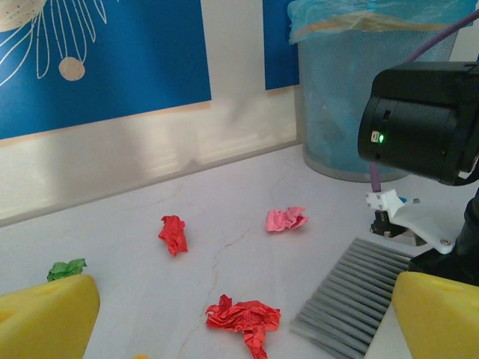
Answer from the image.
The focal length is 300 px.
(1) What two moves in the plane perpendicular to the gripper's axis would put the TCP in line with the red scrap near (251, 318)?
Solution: right by 0.8 centimeters, down by 15.8 centimeters
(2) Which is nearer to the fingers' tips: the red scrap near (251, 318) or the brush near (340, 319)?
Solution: the red scrap
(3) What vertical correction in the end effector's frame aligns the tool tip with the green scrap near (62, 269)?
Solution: down by 16.0 centimeters
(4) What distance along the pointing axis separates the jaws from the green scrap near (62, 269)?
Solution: 17.8 centimeters
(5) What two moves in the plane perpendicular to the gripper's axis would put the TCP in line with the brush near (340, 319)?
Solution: right by 9.5 centimeters, down by 17.3 centimeters
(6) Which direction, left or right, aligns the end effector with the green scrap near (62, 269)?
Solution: left
